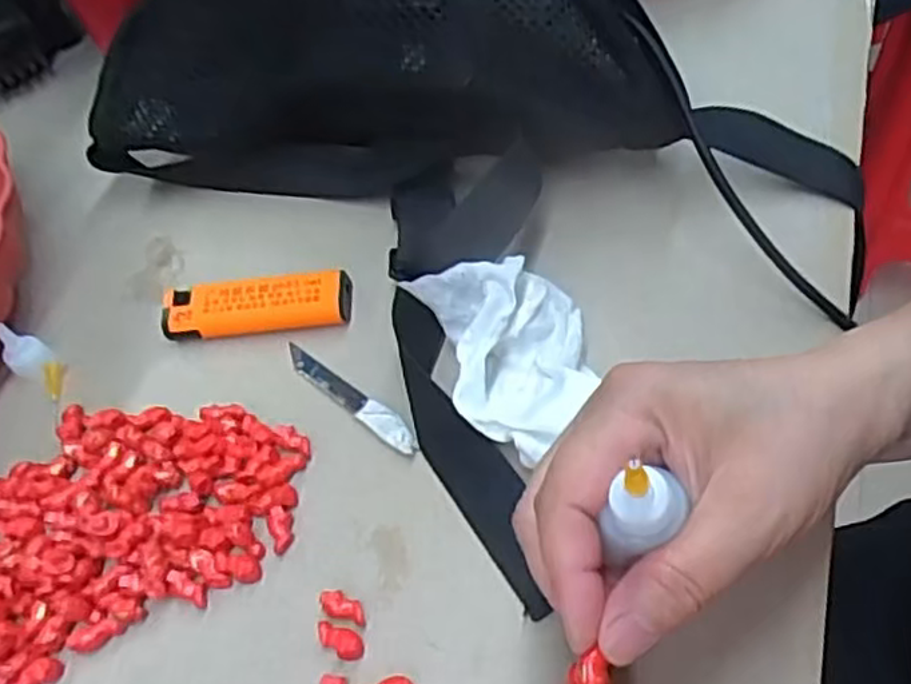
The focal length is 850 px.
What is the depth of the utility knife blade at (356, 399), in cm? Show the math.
Edge pixels: (288, 346), (417, 450)
Physical size ≈ 6.8 cm
Size in pixels = sqrt((417 - 288)^2 + (450 - 346)^2) = 166 px
Depth = focal length * physical size / size in pixels = 850 * 6.8 / 166 = 34.8 cm
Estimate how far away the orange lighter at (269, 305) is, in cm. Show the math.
Edge pixels: (162, 316), (352, 295)
Physical size ≈ 8.3 cm
Size in pixels = sqrt((352 - 162)^2 + (316 - 295)^2) = 191 px
Depth = focal length * physical size / size in pixels = 850 * 8.3 / 191 = 36.9 cm
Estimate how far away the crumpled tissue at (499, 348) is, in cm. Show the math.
Edge pixels: (447, 269), (536, 465)
Physical size ≈ 8.3 cm
Size in pixels = sqrt((536 - 447)^2 + (465 - 269)^2) = 215 px
Depth = focal length * physical size / size in pixels = 850 * 8.3 / 215 = 32.8 cm
